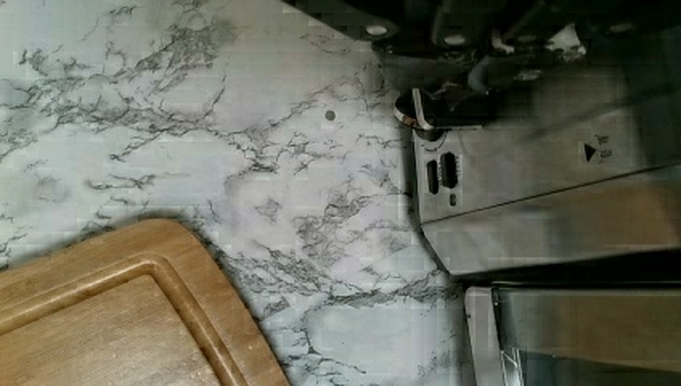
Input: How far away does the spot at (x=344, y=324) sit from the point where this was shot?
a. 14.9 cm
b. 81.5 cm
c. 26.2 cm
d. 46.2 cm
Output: c.
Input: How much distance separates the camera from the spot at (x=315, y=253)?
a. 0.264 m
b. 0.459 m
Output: a.
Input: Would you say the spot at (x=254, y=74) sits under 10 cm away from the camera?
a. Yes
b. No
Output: b.
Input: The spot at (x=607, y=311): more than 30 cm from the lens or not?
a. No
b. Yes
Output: a.
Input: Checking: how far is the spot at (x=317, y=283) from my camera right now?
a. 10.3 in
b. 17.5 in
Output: a.
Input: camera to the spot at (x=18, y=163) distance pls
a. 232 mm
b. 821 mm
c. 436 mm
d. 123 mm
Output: a.
